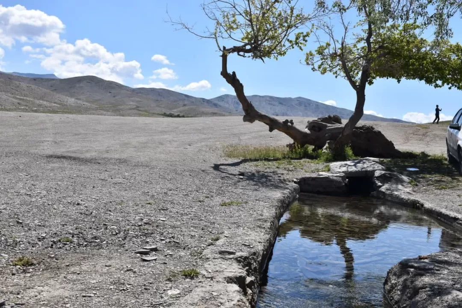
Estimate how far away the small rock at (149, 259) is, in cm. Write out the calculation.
Edges: (140, 258), (157, 258)
True span: about 19.3 cm
Span in pixels = 157 - 140 = 17 px
Focal length: about 450 px
Distance = focal length * true span / span in pixels = 450 * 19.3 / 17 = 510.9 cm
